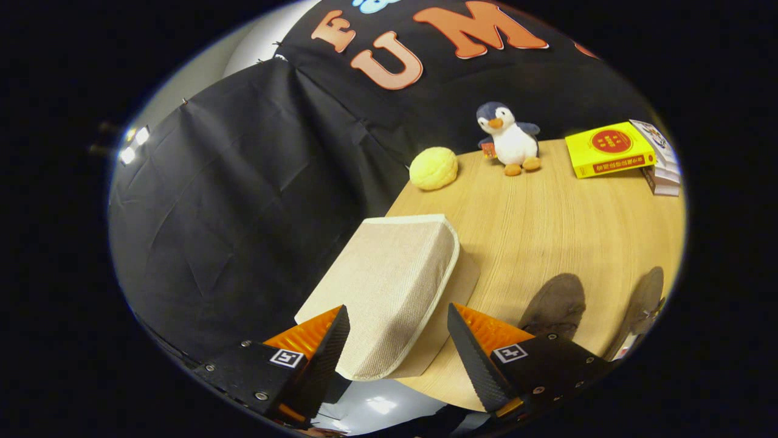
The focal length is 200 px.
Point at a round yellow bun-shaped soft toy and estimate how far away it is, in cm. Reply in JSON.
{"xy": [433, 166], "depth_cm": 56.2}
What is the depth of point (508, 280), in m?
0.299
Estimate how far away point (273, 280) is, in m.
0.710
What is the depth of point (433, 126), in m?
0.793
